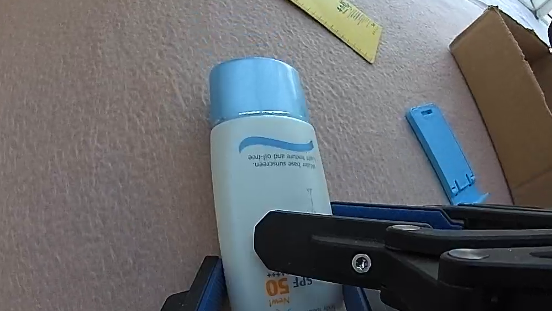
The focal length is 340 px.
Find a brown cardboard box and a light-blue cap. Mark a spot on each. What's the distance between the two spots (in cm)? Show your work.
Brown cardboard box: pixel (511, 71), depth ≈ 22.2 cm
Light-blue cap: pixel (244, 86), depth ≈ 12.9 cm
Offset in the image plane ≈ 20.5 cm
Depth offset = 22.2 − 12.9 = 9.3 cm
Straight-line distance = √(offset in the image plane² + depth offset²) = √(20.5² + 9.3²) = 22.5 cm
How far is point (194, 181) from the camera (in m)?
0.136
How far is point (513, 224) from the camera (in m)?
0.106
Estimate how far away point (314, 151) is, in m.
0.134
